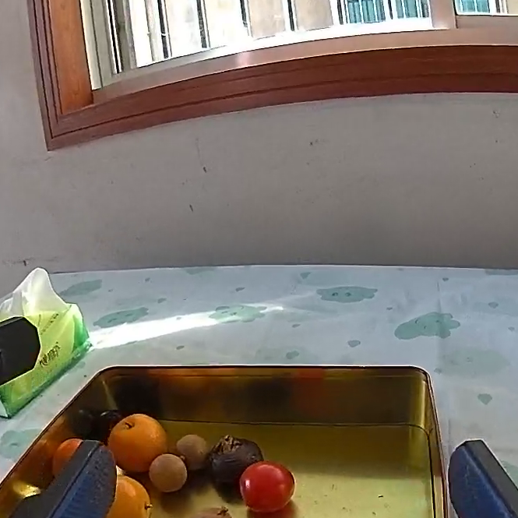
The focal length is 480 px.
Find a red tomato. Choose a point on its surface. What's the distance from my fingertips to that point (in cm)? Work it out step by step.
Where the fingertips would meet: at (286, 448), depth ≈ 12.9 cm
Red tomato: at (265, 484), depth ≈ 25.4 cm
Forward = object depth − fingertip depth = 25.4 − 12.9 = 12.5 cm
Right of the fingertips ≈ -1.0 cm
Down from the fingertips ≈ 5.7 cm
Straight-line distance = √(forward² + right² + down²) = √(12.5² + (-1.0)² + 5.7²) = 13.8 cm
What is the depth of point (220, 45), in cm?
84.1
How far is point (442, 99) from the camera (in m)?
0.583
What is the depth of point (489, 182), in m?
0.606
